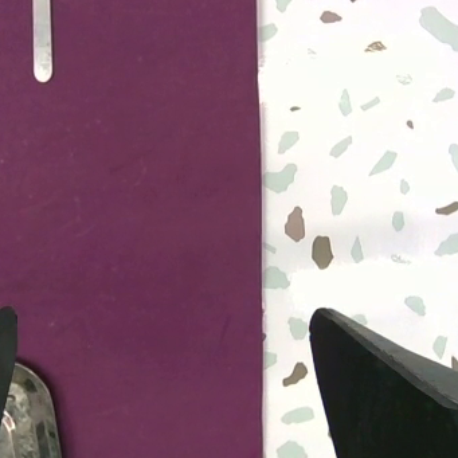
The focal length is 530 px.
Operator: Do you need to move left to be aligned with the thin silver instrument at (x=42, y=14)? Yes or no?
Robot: yes
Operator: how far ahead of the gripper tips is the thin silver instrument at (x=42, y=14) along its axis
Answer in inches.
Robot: 8.8 inches
